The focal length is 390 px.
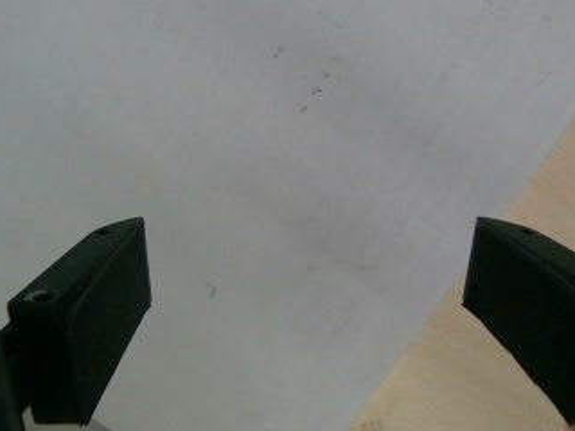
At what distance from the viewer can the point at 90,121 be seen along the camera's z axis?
7.82 inches

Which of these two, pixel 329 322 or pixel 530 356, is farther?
pixel 329 322

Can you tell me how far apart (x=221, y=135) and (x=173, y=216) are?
4.9 cm

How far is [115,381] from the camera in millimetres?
208

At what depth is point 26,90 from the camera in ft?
0.648

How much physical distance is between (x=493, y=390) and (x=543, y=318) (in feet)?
0.630

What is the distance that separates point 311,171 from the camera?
201 millimetres

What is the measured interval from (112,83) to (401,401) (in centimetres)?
23.9

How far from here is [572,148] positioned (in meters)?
0.218

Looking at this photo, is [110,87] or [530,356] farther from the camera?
[110,87]

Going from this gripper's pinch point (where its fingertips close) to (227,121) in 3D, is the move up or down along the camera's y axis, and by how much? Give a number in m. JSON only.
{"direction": "up", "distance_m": 0.055}

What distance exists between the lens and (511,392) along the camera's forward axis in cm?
23.2

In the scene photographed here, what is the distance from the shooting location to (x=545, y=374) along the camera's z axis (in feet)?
0.244

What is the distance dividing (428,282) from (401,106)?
0.299 feet

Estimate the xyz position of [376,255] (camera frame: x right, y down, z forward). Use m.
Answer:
(0.046, 0.021, 0.204)

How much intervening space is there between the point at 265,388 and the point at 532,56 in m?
0.218

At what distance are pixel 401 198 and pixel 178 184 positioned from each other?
0.115m

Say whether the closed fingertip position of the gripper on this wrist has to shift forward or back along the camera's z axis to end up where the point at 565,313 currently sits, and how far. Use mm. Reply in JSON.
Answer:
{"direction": "back", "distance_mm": 44}

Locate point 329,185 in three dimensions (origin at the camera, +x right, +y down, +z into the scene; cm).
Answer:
(2.1, -1.5, 20.1)

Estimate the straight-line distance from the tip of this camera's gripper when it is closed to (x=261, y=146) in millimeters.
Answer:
98

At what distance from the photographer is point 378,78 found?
0.648 ft

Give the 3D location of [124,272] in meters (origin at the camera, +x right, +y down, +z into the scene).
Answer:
(-0.035, 0.012, 0.083)

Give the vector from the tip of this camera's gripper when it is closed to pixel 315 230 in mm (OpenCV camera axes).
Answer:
(10, 1, 90)

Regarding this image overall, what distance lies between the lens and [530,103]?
0.199 meters

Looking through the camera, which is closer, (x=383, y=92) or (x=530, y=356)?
(x=530, y=356)
